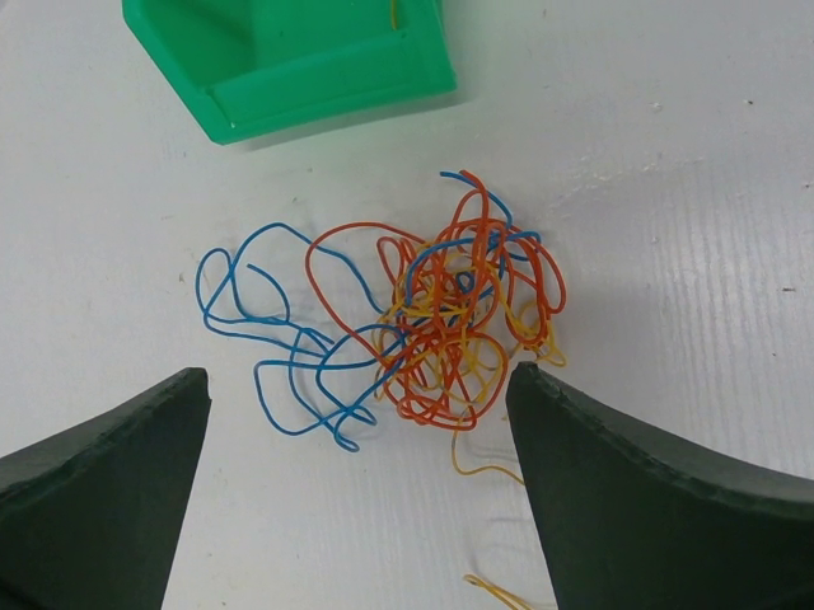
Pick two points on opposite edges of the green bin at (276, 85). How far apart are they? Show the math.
Actual size ≈ 12.4 cm
Edges: (162, 71), (453, 71)
Apparent size = 453 − 162 = 291 px
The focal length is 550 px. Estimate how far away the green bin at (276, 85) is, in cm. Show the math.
Depth = focal length × actual size / apparent size = 550 × 12.4 / 291 = 23.4 cm
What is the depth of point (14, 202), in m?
0.371
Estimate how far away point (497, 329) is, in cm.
24.5
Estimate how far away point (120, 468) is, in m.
0.095
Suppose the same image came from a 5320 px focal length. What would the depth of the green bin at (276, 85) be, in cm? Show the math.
Depth = focal length × actual size / apparent size = 5320 × 12.4 / 291 = 226.7 cm
